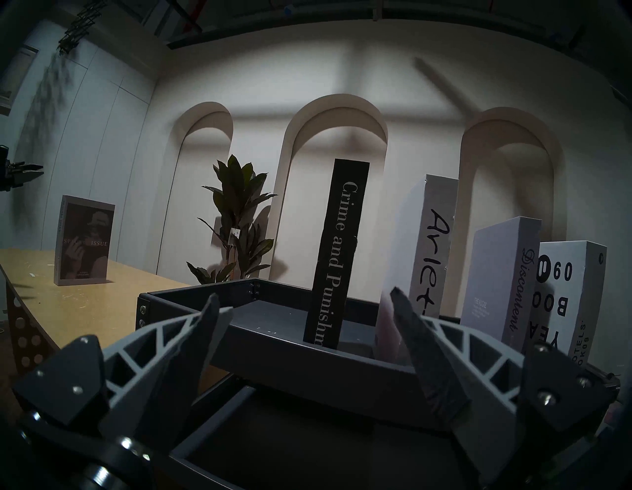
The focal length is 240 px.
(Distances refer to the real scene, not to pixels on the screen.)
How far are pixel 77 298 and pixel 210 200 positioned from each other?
1811mm

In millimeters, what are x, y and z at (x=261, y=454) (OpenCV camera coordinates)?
(-67, 272, 277)

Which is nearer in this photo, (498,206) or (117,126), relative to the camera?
(498,206)

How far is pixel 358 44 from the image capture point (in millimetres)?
1738

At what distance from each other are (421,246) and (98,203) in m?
0.91

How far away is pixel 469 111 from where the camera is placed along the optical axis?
1.48 metres

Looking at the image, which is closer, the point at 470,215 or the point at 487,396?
the point at 487,396

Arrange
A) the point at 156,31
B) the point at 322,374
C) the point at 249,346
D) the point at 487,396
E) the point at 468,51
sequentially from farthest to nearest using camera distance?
the point at 156,31, the point at 468,51, the point at 249,346, the point at 322,374, the point at 487,396

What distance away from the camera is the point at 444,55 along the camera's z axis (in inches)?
60.82

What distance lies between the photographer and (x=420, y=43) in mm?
1599

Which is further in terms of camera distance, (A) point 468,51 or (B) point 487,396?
(A) point 468,51

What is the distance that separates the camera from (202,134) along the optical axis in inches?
91.09

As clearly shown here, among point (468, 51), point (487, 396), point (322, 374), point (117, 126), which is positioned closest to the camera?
point (487, 396)

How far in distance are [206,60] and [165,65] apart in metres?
0.63

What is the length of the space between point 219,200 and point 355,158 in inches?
42.80

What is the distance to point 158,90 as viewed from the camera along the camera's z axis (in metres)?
2.31

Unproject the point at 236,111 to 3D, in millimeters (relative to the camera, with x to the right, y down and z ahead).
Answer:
(-674, -1184, 1999)

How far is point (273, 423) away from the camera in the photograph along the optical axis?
1.117ft

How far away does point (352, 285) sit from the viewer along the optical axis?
5.941 feet

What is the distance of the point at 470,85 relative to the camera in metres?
1.49

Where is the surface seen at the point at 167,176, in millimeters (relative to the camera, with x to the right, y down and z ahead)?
(-1472, -703, 2286)

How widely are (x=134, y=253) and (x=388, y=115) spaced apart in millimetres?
2603

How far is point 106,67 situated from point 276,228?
7.413 ft
